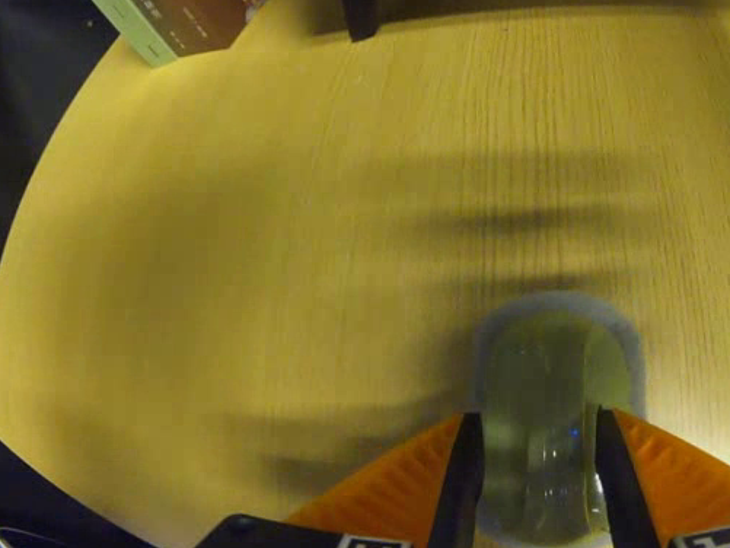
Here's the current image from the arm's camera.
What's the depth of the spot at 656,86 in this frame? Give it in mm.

204

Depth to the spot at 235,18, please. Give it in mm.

379

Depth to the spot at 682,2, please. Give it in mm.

214

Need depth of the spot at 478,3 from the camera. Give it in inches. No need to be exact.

11

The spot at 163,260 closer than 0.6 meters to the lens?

Yes.

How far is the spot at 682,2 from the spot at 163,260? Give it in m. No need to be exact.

0.41

